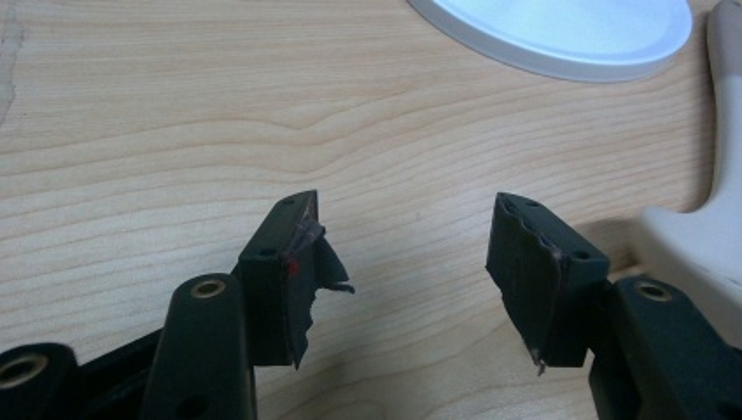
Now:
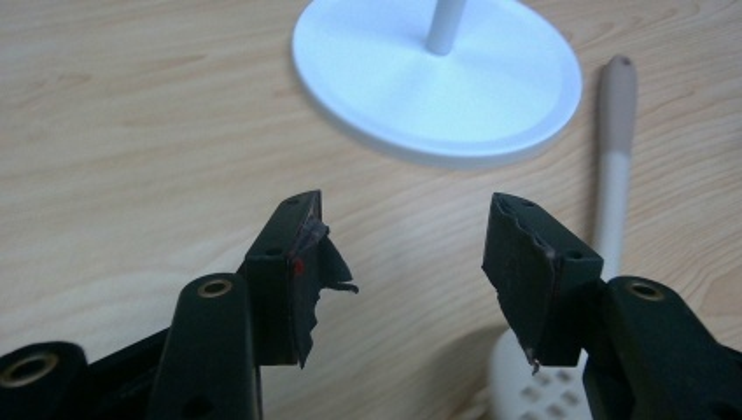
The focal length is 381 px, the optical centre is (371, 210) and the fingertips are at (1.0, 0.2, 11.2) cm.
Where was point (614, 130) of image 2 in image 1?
[731, 58]
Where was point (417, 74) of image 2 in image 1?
out of view
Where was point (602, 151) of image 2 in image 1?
[717, 79]
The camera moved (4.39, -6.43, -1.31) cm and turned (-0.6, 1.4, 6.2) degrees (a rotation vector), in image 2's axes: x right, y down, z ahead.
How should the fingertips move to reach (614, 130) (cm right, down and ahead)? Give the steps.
Same point in image 1: (731, 58)
Lens distortion: small
Without the rotation = (731, 58) rotated by (0.6, -1.4, -6.2) degrees = (697, 20)
Parallax in y = 20 - 130 = -110 px
Pixels from centre = 20 - 210 = -190 px
Depth = (focal length * move down - pixels from centre * move ahead) / parallax = (381 * (-6.43) - (-190) * (-1.31)) / (-110) = (-2449.83 - 248.9) / (-110) = -2698.73 / (-110) = 24.5 cm
Right of the camera: about 15.8 cm
Down from the camera: about -5.2 cm
From the fingertips = (right, down, depth) - fingertips = (15.8, -5.2, 24.5) - (1.0, 0.2, 11.2) = (14.8, -5.4, 13.3) cm
If I closed now, would that point be between the fingertips? no
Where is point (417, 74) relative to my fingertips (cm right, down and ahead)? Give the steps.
Same point in image 1: out of view, so can't triangulate
Depth by eye: about 26.1 cm
Right of the camera = (x - centre x) * depth / focal length = (417 - 371) * 26.1 / 381 = 3.2 cm
Down from the camera = (y - centre y) * depth / focal length = (74 - 210) * 26.1 / 381 = -9.3 cm
From the fingertips = (right, down, depth) - fingertips = (3.2, -9.3, 26.1) - (1.0, 0.2, 11.2) = (2.2, -9.5, 14.9) cm
If I closed now, would that point be between the fingertips? no
